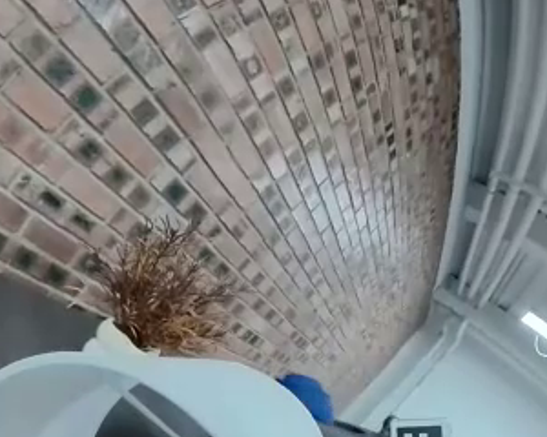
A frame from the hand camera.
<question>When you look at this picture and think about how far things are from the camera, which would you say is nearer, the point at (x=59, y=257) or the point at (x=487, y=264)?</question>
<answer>point at (x=59, y=257)</answer>
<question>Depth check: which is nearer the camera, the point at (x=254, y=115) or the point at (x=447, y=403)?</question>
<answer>point at (x=254, y=115)</answer>
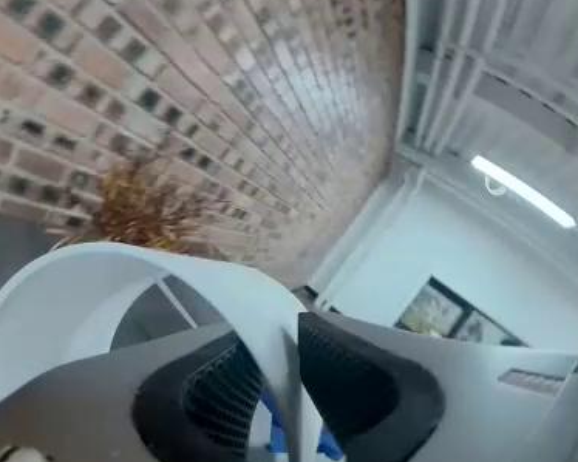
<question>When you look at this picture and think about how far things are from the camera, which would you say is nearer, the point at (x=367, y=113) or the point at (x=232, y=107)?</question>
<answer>point at (x=232, y=107)</answer>
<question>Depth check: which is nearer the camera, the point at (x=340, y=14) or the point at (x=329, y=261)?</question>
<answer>point at (x=340, y=14)</answer>
